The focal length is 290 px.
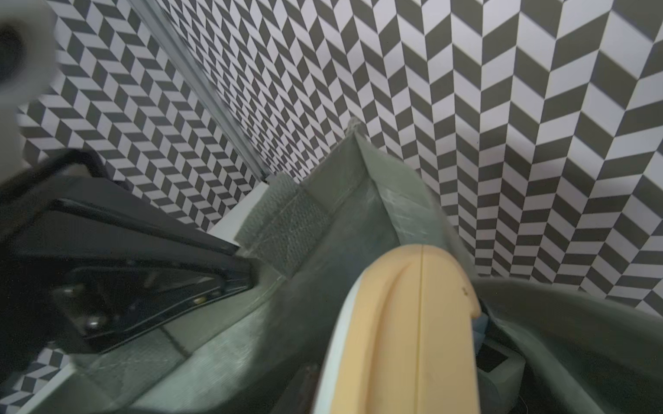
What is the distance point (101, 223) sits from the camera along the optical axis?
0.415ft

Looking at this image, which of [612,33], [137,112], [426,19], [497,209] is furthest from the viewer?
[137,112]

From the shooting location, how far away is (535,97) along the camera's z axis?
0.632 ft

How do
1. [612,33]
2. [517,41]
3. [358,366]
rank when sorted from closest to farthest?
[358,366] → [612,33] → [517,41]

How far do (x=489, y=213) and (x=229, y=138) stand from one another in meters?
0.59

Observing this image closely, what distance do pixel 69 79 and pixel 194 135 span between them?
8.04 inches

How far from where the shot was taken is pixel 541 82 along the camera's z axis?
0.604 ft

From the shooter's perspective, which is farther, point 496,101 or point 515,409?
point 496,101

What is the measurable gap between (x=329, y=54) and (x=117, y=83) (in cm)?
45.5

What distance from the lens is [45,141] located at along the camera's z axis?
0.52m

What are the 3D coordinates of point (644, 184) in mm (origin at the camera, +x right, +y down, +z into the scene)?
(209, -14, 177)

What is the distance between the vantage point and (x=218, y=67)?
528mm

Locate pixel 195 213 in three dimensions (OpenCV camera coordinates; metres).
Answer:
(-0.323, 0.015, 0.727)

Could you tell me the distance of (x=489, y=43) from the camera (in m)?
0.19

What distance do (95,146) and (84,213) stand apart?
21.83 inches

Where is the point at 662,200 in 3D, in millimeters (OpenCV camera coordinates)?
(219, -4, 175)

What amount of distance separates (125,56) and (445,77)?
57.7cm

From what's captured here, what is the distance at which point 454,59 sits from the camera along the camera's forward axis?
21.6cm

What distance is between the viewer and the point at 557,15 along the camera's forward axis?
6.22 inches

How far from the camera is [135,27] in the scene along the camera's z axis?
0.54 metres

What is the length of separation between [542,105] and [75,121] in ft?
2.23

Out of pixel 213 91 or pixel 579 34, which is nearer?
pixel 579 34

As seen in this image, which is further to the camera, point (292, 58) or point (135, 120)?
point (135, 120)
